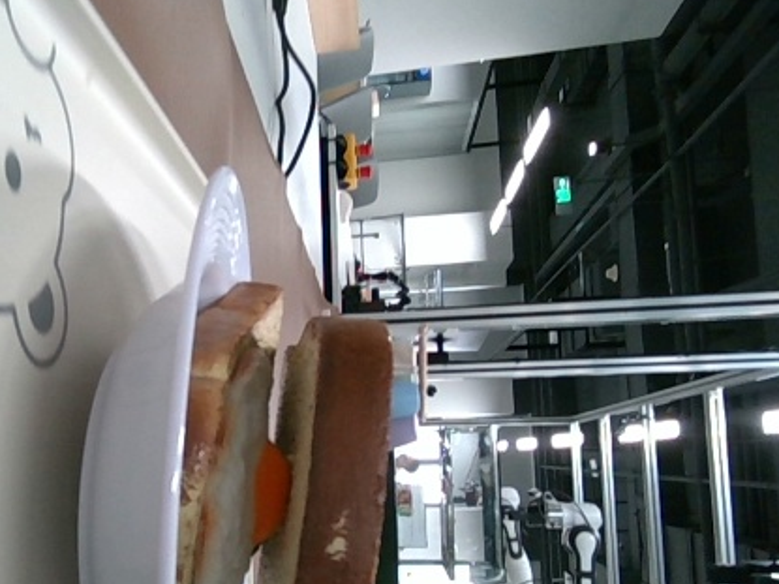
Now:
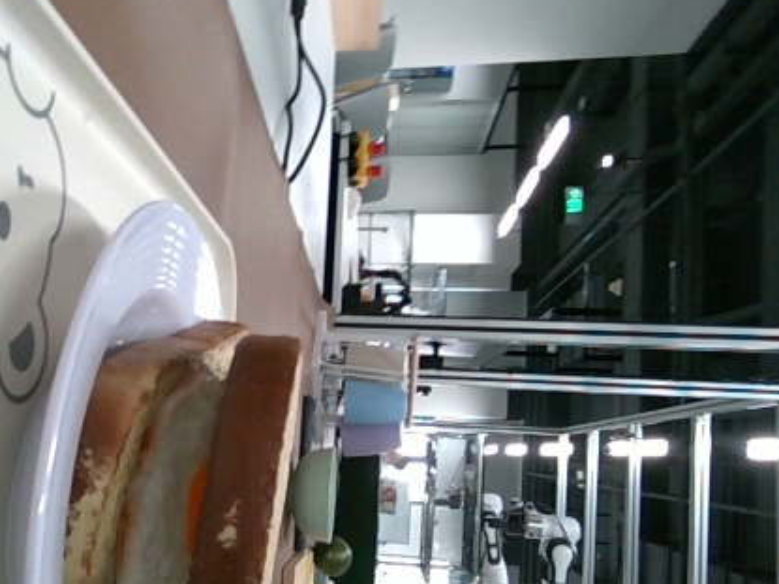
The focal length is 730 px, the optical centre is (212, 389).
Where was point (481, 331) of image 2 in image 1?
[485, 319]
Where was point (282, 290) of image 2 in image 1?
[287, 285]
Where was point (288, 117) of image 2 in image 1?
[278, 113]
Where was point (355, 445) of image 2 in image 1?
hidden
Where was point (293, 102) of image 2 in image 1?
[282, 98]
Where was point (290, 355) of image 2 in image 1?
moved
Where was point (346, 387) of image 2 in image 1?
hidden
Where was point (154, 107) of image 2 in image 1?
[153, 79]
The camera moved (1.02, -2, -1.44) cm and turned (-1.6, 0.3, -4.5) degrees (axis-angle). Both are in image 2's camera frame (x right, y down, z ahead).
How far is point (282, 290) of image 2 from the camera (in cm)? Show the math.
In image 1: (287, 285)
Lens distortion: small
Without the rotation = (287, 285) rotated by (1.6, -0.3, 4.5) degrees = (292, 270)
Parallax in y = 270 − 290 = -20 px
Pixels from centre = 270 − 389 = -119 px
Depth = (focal length × move down − pixels from centre × move ahead) ÷ parallax = (730 × (-2) − (-119) × (-1.44)) ÷ (-20) = (-1460 − 171.36) ÷ (-20) = -1631.36 ÷ (-20) = 81.6 cm
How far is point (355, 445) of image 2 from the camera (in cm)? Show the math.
In image 1: hidden, so can't triangulate
Depth by eye ≈ 129.7 cm
